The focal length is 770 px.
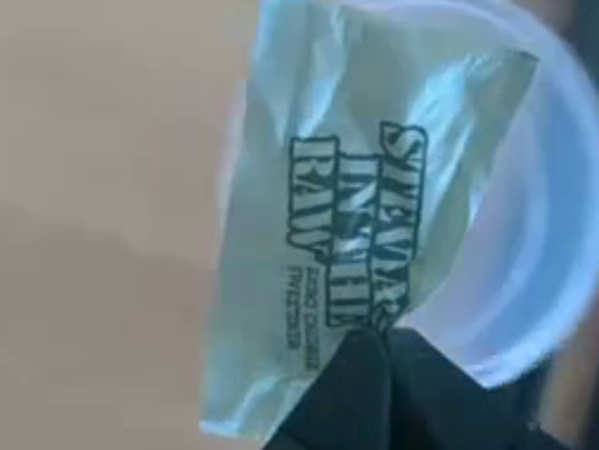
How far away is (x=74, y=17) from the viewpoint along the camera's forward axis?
25.0 centimetres

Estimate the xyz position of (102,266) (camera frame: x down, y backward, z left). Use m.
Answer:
(0.014, -0.252, 0.064)

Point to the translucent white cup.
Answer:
(576,193)

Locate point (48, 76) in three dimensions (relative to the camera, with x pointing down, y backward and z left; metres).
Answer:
(-0.047, -0.248, 0.080)

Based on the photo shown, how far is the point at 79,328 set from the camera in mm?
250

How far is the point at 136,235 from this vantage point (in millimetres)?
255

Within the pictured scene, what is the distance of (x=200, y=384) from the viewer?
259 millimetres

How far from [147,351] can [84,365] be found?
21 millimetres

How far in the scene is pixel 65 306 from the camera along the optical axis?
249mm

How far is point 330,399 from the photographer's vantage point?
0.077m

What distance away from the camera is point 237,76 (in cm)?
26.3

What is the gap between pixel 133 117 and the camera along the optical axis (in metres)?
0.255

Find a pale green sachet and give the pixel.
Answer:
(349, 204)

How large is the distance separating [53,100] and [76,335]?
0.076 meters

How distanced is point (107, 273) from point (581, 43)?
19.0 cm
